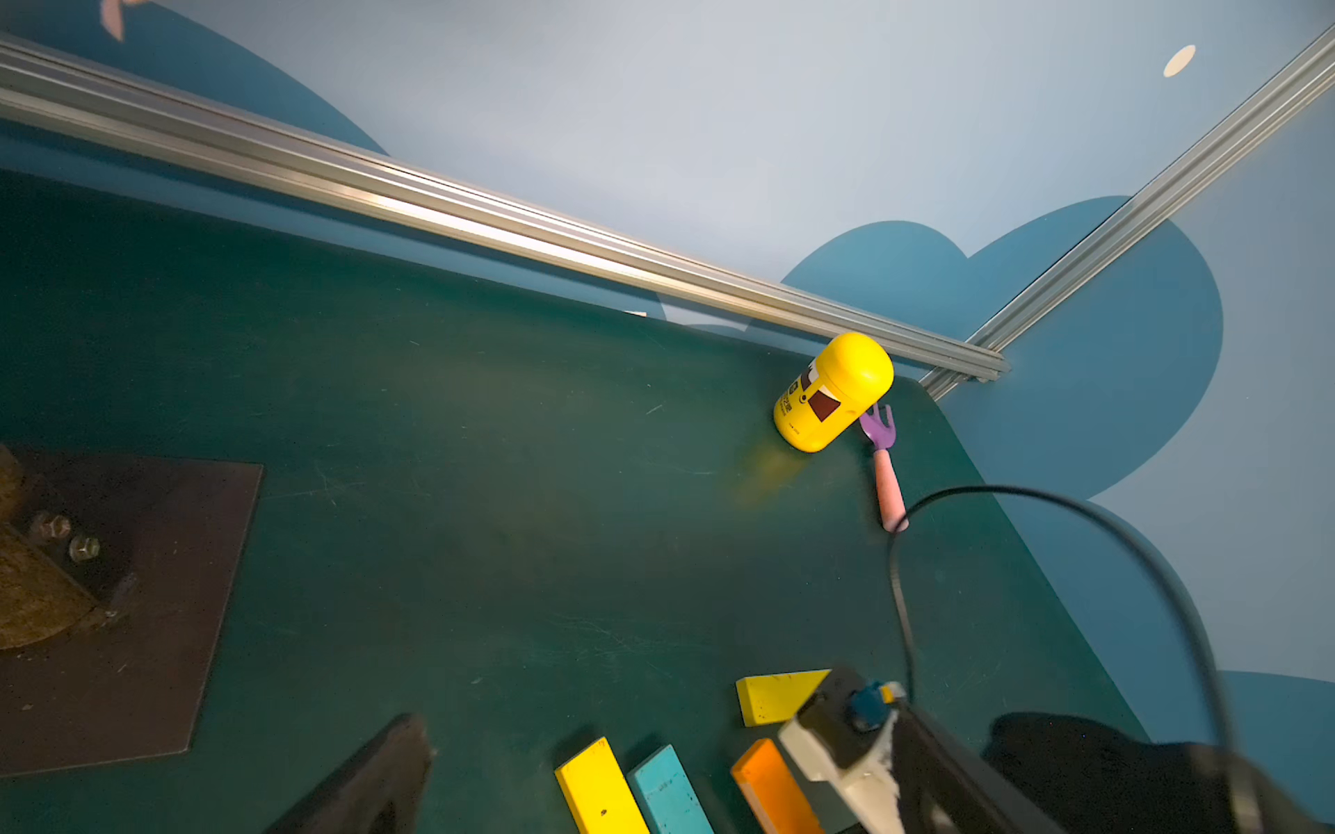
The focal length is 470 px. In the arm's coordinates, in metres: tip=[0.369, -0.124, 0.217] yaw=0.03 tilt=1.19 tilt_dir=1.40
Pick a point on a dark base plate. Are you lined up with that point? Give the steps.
Dark base plate: at (144, 613)
Spot straight below the gripper: (487, 789)
Offset right in the image ≈ -0.169 m
Offset up in the image ≈ 0.059 m
Image right, in the arm's axes = (cos(yaw), sin(yaw)) = (cos(0.03), sin(0.03)) = (1.000, 0.030)
Image up, in the arm's axes = (-sin(yaw), cos(yaw)) = (-0.030, 1.000)
Move = offset right × image right + offset up × image up = -0.169 × (1.000, 0.030) + 0.059 × (-0.030, 1.000) = (-0.171, 0.054) m
Goal = tip + move = (0.369, -0.124) + (-0.171, 0.054) = (0.198, -0.070) m
Distance to move = √((-0.171)² + 0.054²) = 0.179 m
Lined up (within 0.02 m)? 0.179 ≥ 0.02, so no
